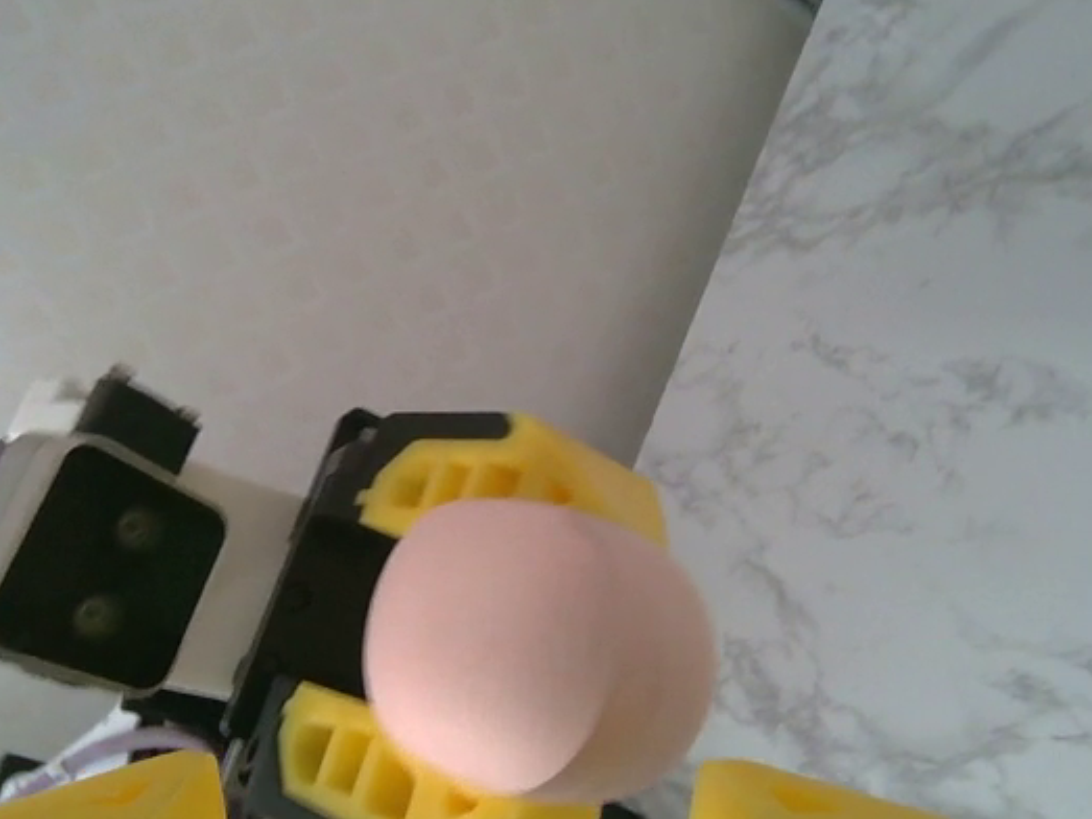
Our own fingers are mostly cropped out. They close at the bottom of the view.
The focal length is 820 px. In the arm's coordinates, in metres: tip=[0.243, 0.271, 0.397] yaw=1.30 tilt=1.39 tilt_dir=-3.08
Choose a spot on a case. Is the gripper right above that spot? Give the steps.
Case: pixel (527, 650)
Going straight down, the gripper lands at: (546, 799)
Error right in the image ~ 0.005 m (as if seen from straight overhead; perspective puts the point's pixel left of the landing spot)
Error up in the image ~ 0.016 m
Image right, in the arm's axes = (cos(yaw), sin(yaw)) = (cos(1.30), sin(1.30)) = (0.267, 0.964)
Image up, in the arm's axes = (-sin(yaw), cos(yaw)) = (-0.964, 0.267)
Move = error right * image right + error up * image up = 0.005 * (0.267, 0.964) + 0.016 * (-0.964, 0.267) = (-0.014, 0.009) m
New position = tip + move = (0.243, 0.271) + (-0.014, 0.009) = (0.229, 0.280) m
Length of the move = sqrt((-0.014)**2 + 0.009**2) = 0.017 m
Lined up (within 0.02 m)? 0.017 < 0.02, so yes
